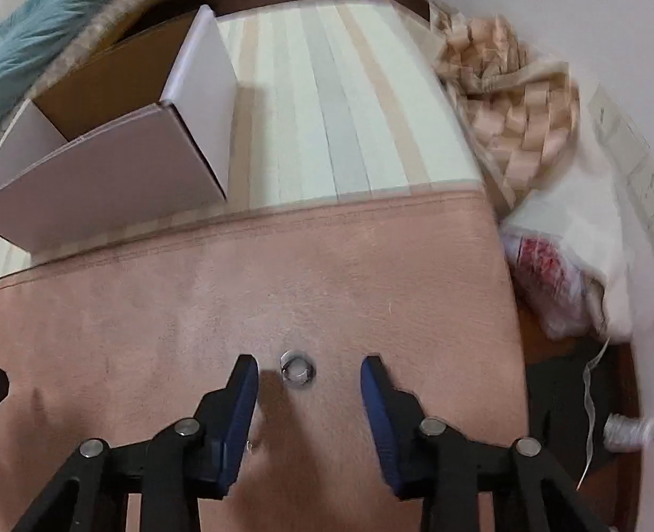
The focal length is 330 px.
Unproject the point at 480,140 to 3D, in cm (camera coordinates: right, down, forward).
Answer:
(27.6, -22.6, 51.2)

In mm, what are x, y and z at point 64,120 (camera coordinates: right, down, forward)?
(-224, -131, 195)

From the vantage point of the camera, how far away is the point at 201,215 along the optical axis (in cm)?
16.9

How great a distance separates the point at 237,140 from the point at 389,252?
0.119m

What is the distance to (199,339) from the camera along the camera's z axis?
0.460ft

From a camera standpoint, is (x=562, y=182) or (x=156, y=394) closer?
(x=156, y=394)

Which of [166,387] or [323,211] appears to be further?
[323,211]

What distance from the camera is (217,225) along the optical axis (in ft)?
0.542

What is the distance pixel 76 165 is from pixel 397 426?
171 millimetres

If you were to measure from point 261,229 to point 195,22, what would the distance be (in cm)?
13.5

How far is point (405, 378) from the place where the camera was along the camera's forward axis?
0.126 meters

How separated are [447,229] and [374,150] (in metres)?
0.062

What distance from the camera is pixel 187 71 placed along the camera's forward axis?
0.119 meters

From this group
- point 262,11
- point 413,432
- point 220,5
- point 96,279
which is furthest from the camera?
point 220,5

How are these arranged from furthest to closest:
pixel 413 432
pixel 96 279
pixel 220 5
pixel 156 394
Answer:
pixel 220 5, pixel 96 279, pixel 156 394, pixel 413 432

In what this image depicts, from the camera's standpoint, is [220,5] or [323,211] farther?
[220,5]

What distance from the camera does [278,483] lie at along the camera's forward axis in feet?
0.365

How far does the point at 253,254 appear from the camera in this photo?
0.156 m

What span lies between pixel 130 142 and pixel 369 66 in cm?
18.1

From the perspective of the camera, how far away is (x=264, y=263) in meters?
0.153

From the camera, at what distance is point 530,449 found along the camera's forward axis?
0.198 feet

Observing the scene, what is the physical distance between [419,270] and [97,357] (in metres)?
0.172

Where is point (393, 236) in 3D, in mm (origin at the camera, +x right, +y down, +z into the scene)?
(31, -14, 153)
